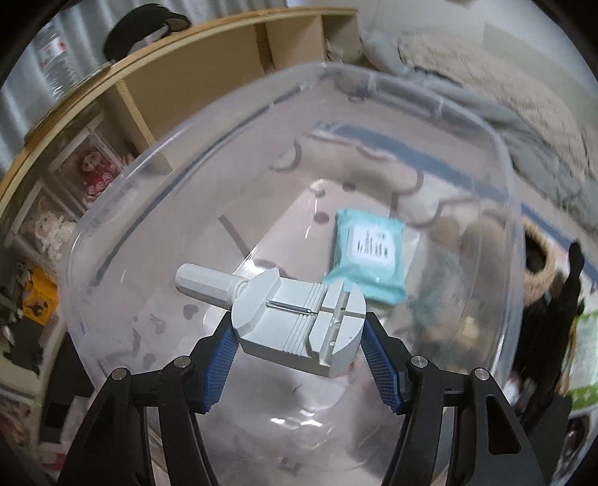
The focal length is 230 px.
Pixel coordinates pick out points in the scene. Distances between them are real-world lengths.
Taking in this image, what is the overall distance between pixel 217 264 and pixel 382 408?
0.285 metres

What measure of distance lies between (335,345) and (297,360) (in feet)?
0.061

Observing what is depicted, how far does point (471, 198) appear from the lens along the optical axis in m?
0.324

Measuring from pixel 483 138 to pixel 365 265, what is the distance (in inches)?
8.63

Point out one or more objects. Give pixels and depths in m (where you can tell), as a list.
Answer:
- clear plastic bin [112,209]
- teal wipes pack [368,258]: 0.270 m
- furry slipper [538,258]

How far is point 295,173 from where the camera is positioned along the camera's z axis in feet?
1.279

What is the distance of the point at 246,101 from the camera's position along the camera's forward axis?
187mm

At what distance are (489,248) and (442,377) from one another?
0.243m

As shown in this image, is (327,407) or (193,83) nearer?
(327,407)

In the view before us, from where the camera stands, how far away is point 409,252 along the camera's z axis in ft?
1.048

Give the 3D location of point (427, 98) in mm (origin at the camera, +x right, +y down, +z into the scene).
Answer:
(154, -193, 200)

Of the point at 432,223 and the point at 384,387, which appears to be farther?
the point at 432,223

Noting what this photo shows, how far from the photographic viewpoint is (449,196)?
13.22 inches

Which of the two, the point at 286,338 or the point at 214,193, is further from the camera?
the point at 214,193

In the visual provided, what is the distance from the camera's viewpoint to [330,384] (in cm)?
23.8

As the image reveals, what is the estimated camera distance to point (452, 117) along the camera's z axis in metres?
0.197

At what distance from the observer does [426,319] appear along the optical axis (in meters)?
0.238

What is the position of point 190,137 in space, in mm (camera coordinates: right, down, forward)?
(-94, -101, 161)
